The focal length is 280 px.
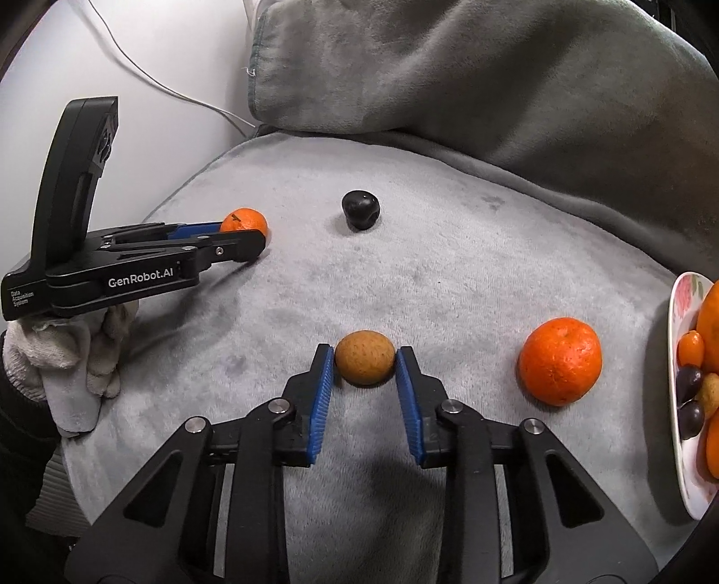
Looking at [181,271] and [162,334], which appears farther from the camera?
[162,334]

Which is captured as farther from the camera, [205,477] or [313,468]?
[313,468]

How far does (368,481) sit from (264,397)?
64 mm

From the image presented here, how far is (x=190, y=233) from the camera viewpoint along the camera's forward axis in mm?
175

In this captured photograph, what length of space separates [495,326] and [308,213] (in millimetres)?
154

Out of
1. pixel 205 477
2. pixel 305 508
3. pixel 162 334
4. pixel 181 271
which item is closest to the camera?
pixel 205 477

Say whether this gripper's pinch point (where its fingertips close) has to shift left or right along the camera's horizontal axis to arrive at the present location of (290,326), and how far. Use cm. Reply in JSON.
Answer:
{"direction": "left", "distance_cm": 4.0}

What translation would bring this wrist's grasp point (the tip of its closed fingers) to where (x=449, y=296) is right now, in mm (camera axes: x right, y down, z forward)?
(47, -29, 15)

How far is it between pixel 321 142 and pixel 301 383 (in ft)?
0.91

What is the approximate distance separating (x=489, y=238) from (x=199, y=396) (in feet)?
0.65

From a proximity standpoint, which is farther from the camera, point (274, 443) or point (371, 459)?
point (371, 459)

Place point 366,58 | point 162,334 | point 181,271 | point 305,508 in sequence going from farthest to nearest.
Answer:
point 366,58
point 162,334
point 181,271
point 305,508

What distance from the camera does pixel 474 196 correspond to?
7.66 inches

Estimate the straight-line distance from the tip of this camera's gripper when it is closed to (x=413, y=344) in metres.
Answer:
0.03

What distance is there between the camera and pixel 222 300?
0.17m

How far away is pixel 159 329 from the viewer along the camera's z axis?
0.510 ft

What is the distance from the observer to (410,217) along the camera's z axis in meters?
0.19

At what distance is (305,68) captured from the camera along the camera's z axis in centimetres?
23.5

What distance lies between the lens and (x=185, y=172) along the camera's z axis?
0.957ft

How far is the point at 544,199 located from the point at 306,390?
0.23 meters

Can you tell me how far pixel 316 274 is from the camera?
6.62 inches

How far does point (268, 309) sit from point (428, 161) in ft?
0.61

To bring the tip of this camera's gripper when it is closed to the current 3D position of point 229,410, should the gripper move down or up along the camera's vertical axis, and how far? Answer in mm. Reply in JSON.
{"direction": "down", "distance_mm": 28}

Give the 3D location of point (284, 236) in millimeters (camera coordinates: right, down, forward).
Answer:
(-56, -34, 194)

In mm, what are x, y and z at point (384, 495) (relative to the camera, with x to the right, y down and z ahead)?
(10, 88, 90)

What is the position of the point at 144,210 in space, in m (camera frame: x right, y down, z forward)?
(-0.273, -0.092, 0.261)

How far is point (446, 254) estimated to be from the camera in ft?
0.53
